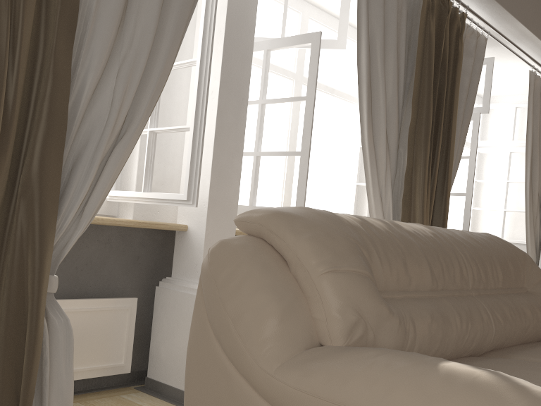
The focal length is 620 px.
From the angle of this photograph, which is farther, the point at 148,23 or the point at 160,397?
the point at 160,397

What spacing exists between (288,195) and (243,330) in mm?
2469

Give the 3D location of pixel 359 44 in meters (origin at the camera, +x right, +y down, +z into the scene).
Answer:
(0.43, -0.76, 3.08)

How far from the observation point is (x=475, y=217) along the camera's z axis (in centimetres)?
622

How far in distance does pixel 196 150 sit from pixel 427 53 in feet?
5.12

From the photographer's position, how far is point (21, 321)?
174cm

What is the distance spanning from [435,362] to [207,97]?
1.49 metres

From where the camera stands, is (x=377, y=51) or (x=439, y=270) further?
(x=377, y=51)

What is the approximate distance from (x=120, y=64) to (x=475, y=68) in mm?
2783

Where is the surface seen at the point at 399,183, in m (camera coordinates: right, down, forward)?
(0.71, -0.11, 3.50)

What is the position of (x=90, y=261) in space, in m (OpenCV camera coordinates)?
(-0.82, 0.27, 2.79)

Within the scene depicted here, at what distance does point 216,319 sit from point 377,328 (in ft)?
1.41

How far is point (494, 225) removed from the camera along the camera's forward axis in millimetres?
6093

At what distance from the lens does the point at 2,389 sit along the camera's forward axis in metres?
1.71

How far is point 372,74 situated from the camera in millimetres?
3207

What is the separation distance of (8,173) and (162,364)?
4.71 feet

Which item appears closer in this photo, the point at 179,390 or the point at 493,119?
the point at 179,390

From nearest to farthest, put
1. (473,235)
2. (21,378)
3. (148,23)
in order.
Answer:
(21,378) → (148,23) → (473,235)

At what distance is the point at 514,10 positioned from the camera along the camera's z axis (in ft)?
13.4

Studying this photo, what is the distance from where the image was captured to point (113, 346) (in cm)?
277

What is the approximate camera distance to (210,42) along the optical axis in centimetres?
252

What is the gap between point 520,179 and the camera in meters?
5.98

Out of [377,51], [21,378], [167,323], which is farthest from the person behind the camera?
[377,51]
